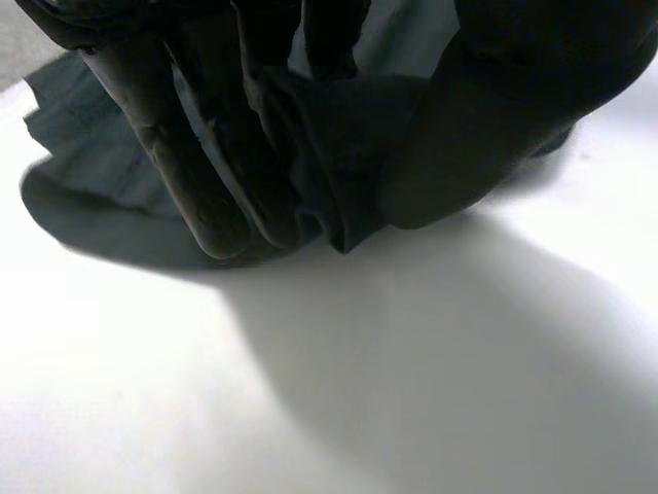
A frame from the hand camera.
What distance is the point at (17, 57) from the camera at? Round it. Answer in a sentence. Looking through the camera, the point at (17, 57) is about 25 inches away.
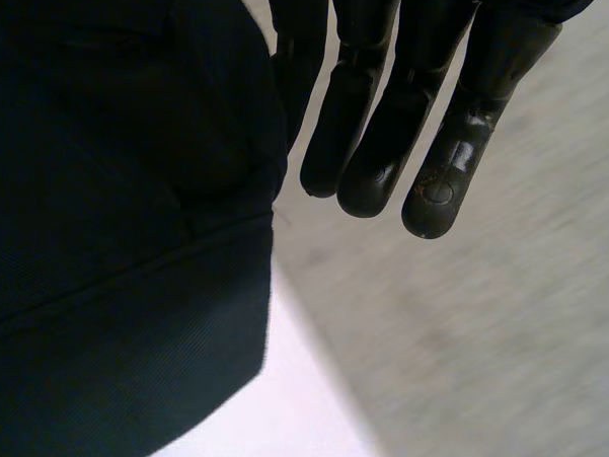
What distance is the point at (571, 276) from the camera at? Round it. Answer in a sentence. Looking through the camera, the point at (571, 276) is about 19 inches away.
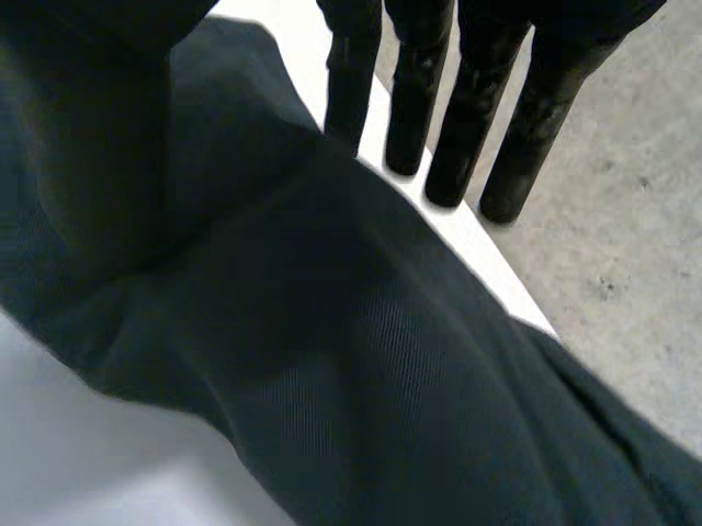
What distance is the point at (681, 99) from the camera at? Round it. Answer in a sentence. Looking through the camera, the point at (681, 99) is about 17 inches away.
